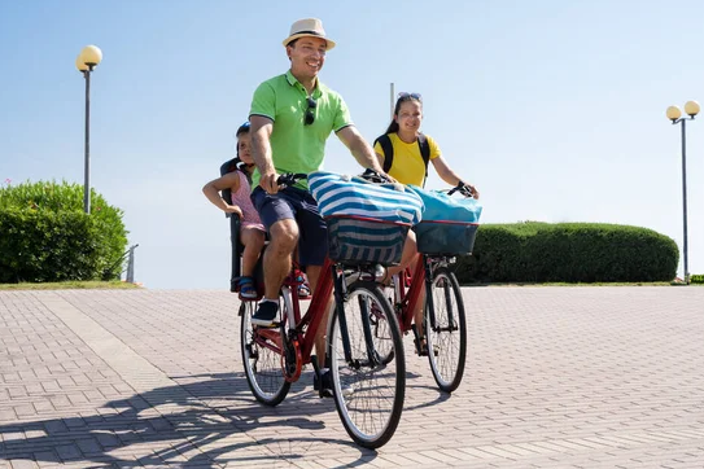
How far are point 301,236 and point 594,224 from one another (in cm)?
2011

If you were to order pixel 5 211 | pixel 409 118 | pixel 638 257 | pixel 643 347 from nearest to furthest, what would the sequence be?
pixel 409 118
pixel 643 347
pixel 5 211
pixel 638 257

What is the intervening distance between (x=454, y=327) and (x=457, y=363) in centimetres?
27

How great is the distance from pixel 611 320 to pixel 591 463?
8101 mm

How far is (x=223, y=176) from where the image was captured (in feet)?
23.0

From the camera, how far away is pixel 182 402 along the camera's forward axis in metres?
6.29

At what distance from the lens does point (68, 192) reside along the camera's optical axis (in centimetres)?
2153

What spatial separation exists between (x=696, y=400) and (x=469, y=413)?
199cm

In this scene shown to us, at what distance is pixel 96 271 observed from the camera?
19.1 metres

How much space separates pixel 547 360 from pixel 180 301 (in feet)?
24.3

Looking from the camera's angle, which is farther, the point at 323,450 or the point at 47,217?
the point at 47,217

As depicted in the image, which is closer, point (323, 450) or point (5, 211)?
point (323, 450)

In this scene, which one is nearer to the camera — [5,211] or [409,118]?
[409,118]

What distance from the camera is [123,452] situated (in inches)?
191

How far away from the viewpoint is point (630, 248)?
24.4 m

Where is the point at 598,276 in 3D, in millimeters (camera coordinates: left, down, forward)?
(-6639, 1136, 24411)

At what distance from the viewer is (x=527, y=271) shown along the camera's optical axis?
24.0 meters

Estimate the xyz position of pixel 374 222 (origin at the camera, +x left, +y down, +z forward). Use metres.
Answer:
(-0.12, -0.07, 4.77)

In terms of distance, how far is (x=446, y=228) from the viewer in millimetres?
6338

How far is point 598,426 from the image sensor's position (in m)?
5.75

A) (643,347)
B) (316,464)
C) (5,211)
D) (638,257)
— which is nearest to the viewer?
(316,464)

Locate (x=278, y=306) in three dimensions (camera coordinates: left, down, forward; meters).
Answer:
(0.47, 0.46, 5.77)

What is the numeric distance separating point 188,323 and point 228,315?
1055 millimetres
